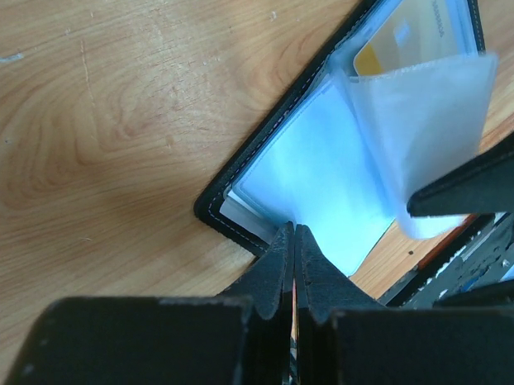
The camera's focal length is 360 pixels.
distance left right from fingers to the card holder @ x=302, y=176? Use a full sentence.
To be in line with the card holder, the fingertips should slide 0.3 cm to the right.
Could you tell me how far to the left or right the yellow-orange credit card is from the fingers? Use a full sentence.
The horizontal offset in the image from the tool tip to the yellow-orange credit card is 4.9 cm to the right.
camera to the yellow-orange credit card distance pls
Use a full sentence.
Seen from the camera, the yellow-orange credit card lies at a depth of 15.1 cm.
How far must I push the gripper forward so the fingertips line up with the card holder? Use a full sentence.
Counting only the direction the gripper points, the card holder is ahead of the jaw tips by 1.6 cm.
